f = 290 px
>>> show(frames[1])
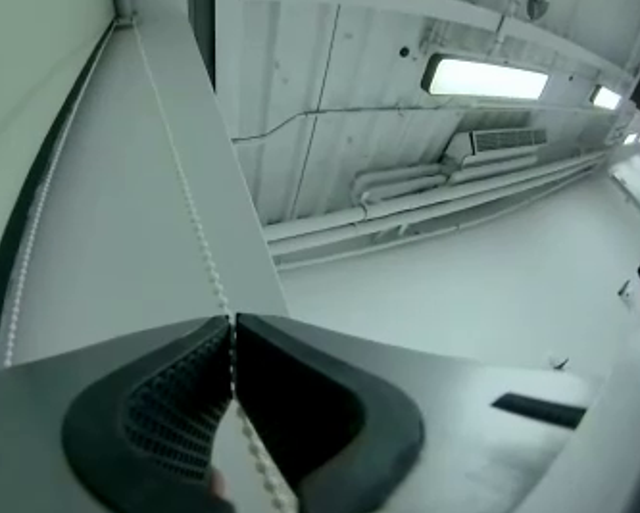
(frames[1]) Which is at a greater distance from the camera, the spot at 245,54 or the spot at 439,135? The spot at 439,135, by depth.
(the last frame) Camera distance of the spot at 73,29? 22.8 centimeters, roughly.
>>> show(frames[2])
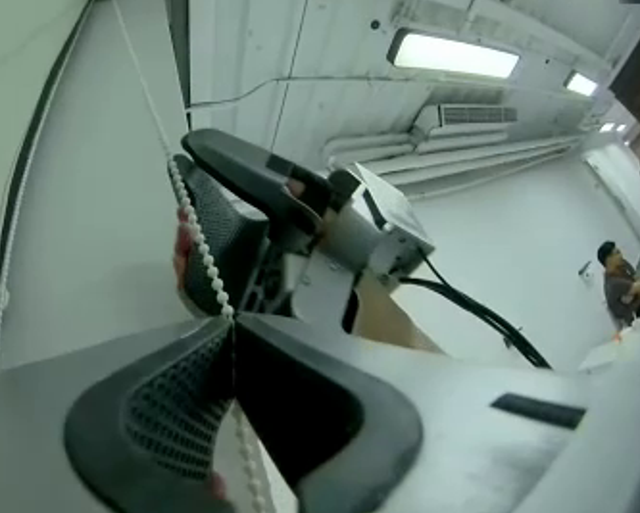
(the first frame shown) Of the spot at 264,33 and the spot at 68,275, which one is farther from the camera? The spot at 264,33, by depth.
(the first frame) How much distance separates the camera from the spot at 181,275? Close to 21.6 centimeters.
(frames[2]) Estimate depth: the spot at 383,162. 216.1 centimeters, roughly.
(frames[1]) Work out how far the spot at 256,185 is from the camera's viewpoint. Looks like 175.0 centimeters.
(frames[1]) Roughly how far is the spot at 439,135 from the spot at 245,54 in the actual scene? My estimate is 165.5 centimeters.
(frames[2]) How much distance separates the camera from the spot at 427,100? It's 215.1 centimeters away.
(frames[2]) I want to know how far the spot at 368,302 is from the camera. About 19.6 centimeters from the camera.
